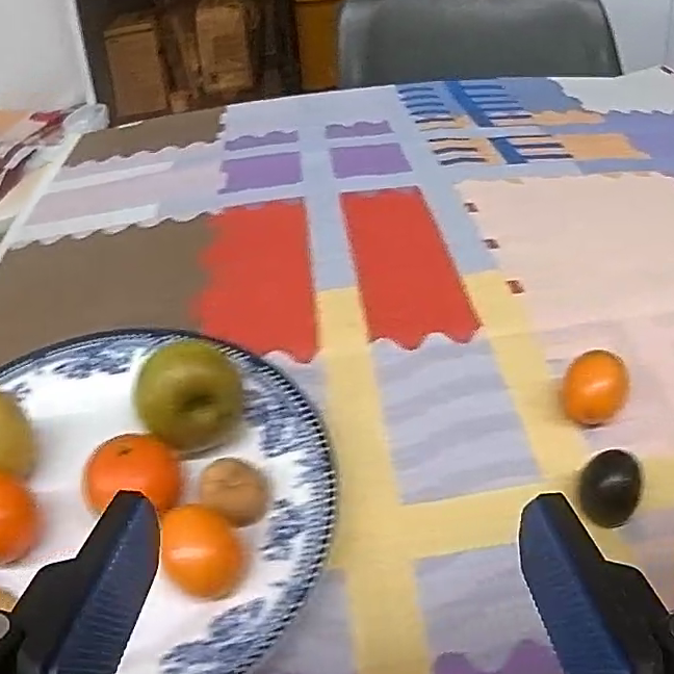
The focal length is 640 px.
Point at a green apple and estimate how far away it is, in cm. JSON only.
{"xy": [187, 393], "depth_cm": 25.5}
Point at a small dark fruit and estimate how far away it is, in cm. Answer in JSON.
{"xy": [608, 487], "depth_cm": 22.3}
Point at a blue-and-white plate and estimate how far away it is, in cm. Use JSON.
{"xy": [187, 656], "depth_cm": 19.3}
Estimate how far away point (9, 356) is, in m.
0.344
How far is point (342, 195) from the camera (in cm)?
46.3
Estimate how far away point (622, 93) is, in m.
0.637
